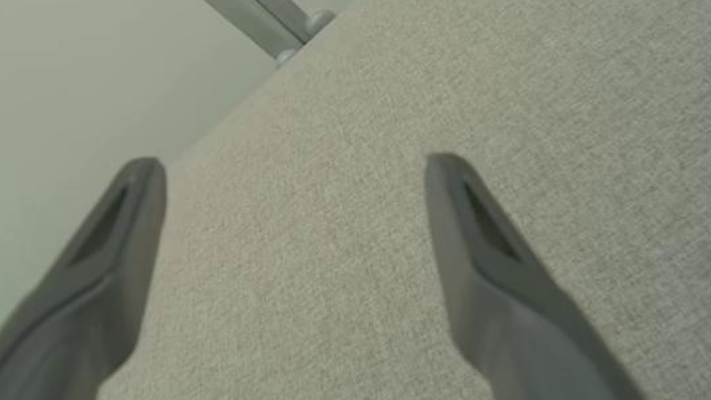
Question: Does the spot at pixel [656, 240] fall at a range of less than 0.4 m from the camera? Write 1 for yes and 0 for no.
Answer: 1

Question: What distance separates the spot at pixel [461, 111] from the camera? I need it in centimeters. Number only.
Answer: 28

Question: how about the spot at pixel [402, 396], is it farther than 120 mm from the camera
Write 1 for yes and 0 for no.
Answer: 1

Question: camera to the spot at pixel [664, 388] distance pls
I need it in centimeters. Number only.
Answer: 18

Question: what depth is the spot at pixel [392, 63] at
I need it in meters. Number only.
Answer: 0.34

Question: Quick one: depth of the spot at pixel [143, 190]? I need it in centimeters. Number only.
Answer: 9

